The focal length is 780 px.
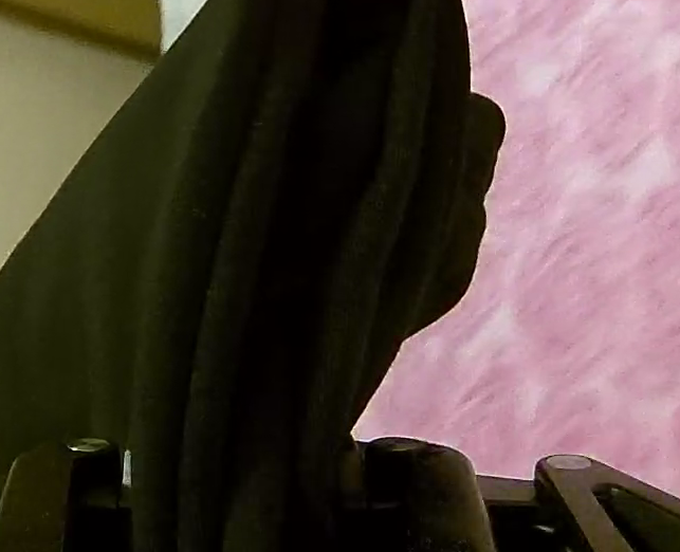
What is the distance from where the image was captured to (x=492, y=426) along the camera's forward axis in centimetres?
65.3

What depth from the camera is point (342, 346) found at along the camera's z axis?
0.085 metres

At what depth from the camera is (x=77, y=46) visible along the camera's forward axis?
2.049m

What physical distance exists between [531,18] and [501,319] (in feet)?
0.943

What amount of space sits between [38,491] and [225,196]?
39 mm

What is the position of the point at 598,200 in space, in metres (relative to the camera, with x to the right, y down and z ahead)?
(0.208, -0.057, 0.607)

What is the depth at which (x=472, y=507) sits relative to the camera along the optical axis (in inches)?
3.26

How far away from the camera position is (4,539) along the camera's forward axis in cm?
7.0

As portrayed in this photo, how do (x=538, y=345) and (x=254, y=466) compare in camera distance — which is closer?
(x=254, y=466)

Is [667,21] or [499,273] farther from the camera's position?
[499,273]

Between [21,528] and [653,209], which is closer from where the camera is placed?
[21,528]

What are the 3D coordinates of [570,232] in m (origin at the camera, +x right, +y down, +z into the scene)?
(0.191, -0.034, 0.630)

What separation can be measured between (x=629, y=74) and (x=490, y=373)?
0.276m

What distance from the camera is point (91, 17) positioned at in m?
1.936

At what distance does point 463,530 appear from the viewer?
0.078 meters

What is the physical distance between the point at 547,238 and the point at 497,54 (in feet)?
0.701

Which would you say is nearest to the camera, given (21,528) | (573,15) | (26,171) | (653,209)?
(21,528)

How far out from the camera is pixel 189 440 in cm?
8.1

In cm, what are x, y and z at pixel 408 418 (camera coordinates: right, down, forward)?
(6.8, 13.7, 75.4)

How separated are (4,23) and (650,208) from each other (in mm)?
1918

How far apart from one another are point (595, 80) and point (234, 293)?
2.033ft

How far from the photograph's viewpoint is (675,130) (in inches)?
21.69

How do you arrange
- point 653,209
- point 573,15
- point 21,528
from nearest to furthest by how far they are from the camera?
point 21,528 → point 653,209 → point 573,15
